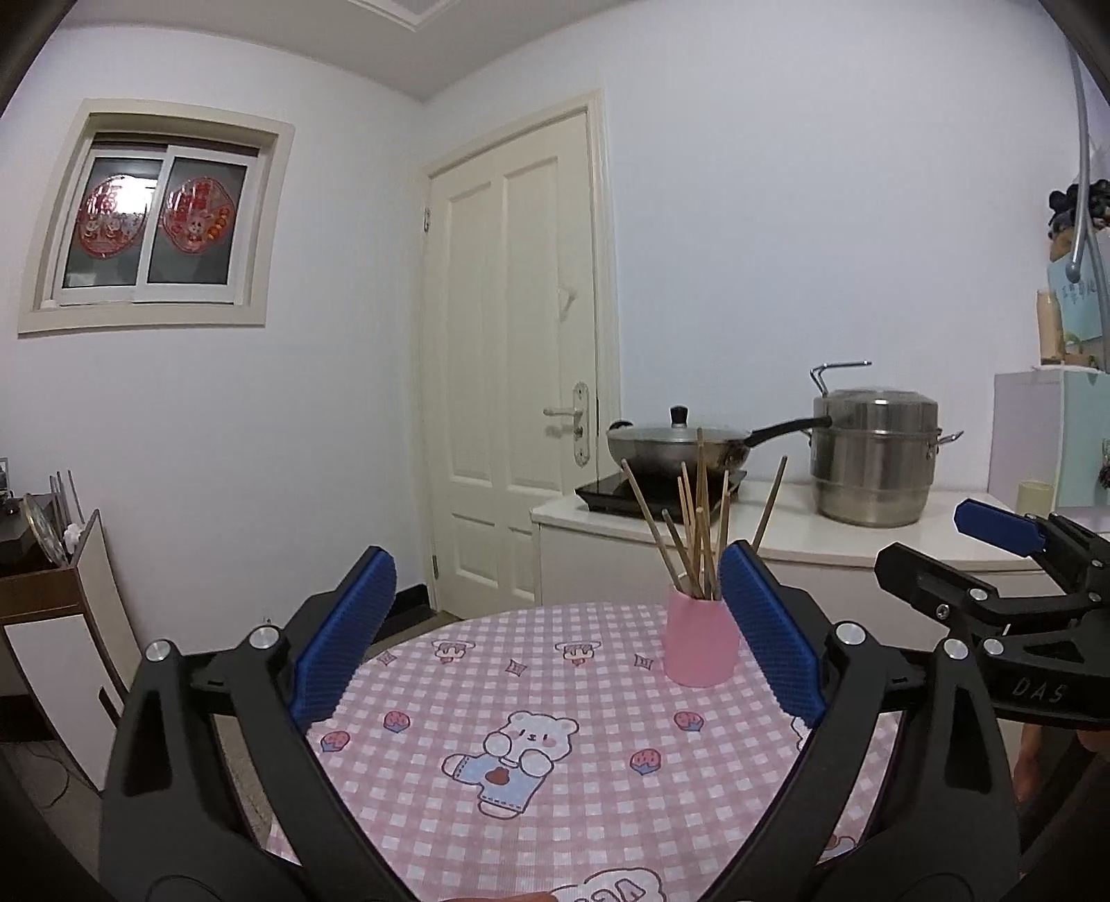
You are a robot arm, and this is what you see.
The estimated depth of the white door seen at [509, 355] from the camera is 1483 millimetres.
